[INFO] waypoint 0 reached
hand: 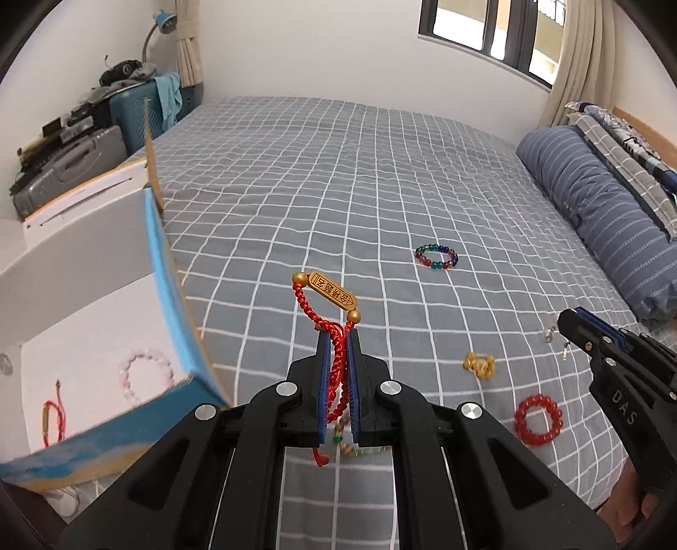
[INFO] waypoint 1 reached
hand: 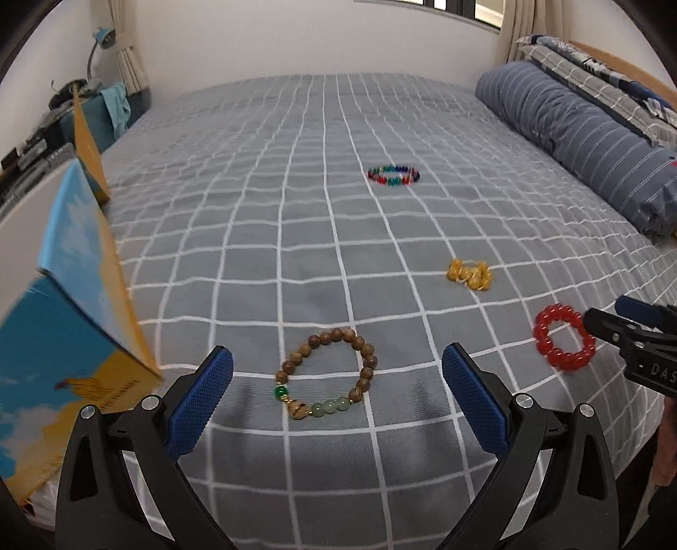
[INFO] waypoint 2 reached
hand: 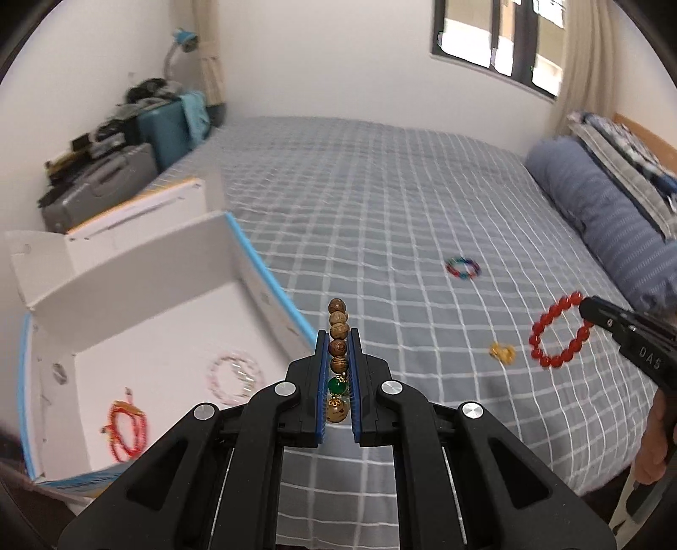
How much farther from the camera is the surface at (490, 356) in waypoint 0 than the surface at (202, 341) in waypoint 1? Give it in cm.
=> 8.8 cm
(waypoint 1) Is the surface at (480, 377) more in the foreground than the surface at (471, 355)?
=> yes
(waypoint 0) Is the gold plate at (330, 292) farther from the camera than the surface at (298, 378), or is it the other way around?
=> the gold plate at (330, 292)
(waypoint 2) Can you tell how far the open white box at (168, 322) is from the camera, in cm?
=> 30.4 cm
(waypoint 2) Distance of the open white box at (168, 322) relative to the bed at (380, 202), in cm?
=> 50.4 cm
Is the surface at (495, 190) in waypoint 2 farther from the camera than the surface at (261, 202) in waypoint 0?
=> yes
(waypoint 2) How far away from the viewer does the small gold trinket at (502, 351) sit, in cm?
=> 29.4 cm
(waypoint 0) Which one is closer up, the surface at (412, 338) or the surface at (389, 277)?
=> the surface at (412, 338)
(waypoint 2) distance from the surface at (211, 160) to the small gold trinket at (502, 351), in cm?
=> 98.0 cm
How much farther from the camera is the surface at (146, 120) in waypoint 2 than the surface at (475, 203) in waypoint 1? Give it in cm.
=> 36.0 cm
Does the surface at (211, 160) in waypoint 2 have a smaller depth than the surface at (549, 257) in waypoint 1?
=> no
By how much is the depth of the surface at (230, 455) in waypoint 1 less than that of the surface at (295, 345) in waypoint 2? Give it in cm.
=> 12.2 cm
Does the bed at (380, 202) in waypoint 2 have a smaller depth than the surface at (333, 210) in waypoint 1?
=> no
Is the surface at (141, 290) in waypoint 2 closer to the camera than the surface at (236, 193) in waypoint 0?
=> yes
